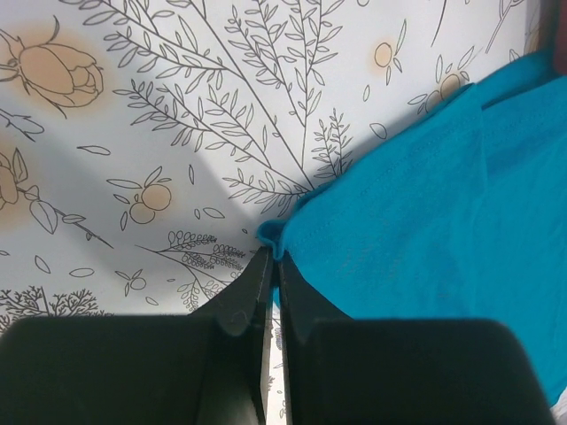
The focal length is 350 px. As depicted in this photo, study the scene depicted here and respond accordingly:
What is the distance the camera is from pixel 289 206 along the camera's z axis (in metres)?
0.145

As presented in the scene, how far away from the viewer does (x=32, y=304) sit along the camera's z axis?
0.390 ft

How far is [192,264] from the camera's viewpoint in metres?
0.139

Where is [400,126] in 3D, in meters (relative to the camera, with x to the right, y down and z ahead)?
(0.054, -0.039, 0.149)

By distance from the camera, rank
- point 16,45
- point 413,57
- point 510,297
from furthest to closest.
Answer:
point 510,297 → point 413,57 → point 16,45

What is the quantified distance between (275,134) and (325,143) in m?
0.022

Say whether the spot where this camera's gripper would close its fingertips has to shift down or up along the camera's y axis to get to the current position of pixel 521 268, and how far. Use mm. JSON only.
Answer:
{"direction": "down", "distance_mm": 23}

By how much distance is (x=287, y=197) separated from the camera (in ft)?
0.467

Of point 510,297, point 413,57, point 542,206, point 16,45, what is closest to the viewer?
point 16,45

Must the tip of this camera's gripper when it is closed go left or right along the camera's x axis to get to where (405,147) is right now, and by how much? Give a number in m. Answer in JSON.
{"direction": "right", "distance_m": 0.057}

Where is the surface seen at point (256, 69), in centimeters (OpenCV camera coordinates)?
(-0.7, -4.8, 11.3)

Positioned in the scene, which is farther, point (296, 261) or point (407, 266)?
point (407, 266)

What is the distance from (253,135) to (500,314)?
279mm

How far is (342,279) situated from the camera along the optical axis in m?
0.175

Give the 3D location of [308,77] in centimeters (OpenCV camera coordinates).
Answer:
(1.1, -4.8, 12.1)

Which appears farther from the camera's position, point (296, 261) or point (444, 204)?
point (444, 204)

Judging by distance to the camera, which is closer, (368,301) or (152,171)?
(152,171)

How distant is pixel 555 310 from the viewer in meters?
0.341

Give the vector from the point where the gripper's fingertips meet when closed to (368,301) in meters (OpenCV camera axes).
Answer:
(0.053, 0.030, 0.044)

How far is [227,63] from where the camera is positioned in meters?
0.108

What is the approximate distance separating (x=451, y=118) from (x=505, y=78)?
3.5 centimetres

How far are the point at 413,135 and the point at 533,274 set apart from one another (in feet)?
0.708

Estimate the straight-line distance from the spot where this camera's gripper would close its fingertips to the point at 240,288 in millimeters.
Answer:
52

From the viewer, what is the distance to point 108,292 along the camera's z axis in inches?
5.07

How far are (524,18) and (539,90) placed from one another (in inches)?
1.27

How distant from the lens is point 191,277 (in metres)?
0.141

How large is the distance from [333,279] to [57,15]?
145mm
